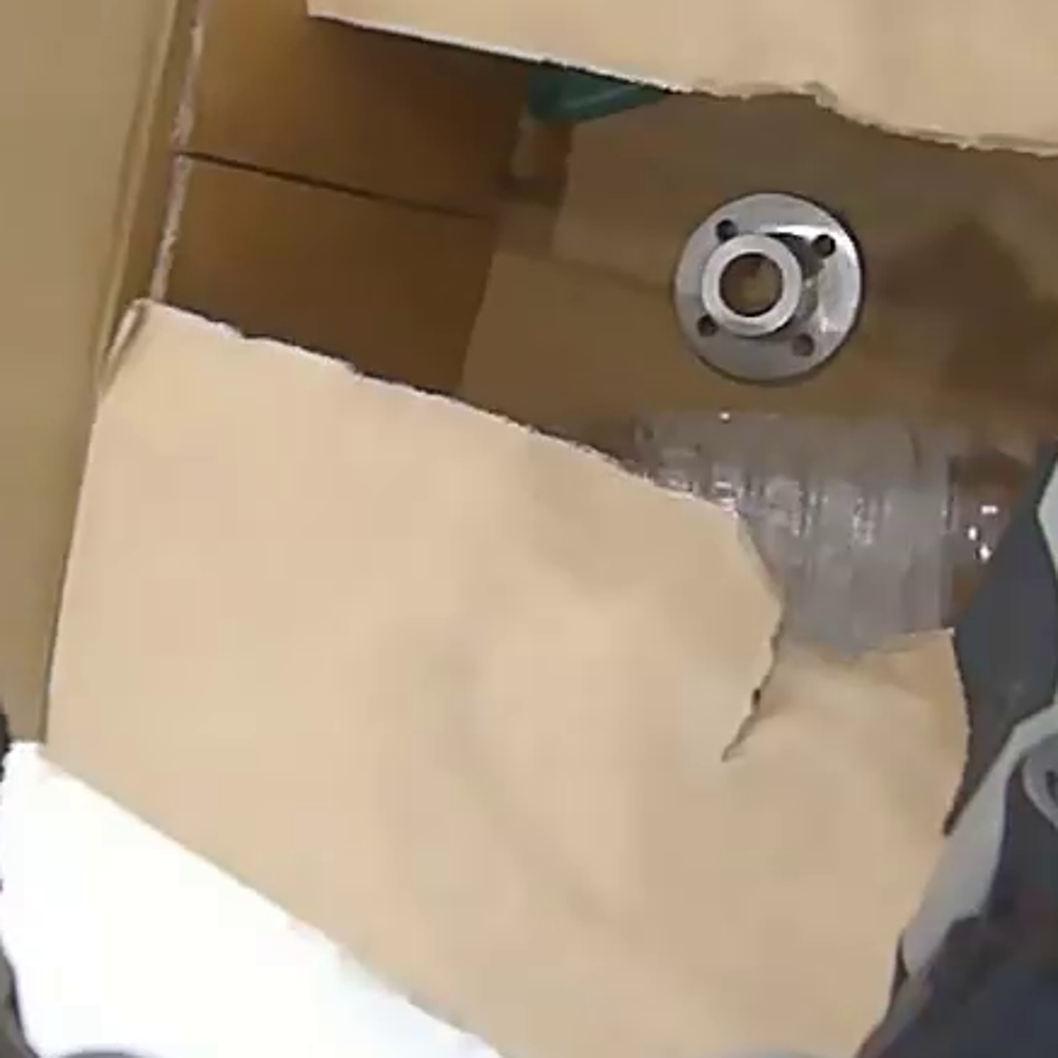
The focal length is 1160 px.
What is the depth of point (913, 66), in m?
0.203
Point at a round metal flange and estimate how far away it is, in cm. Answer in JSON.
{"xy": [771, 284], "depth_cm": 35.3}
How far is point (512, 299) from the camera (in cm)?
39.9
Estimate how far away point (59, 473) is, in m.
0.279
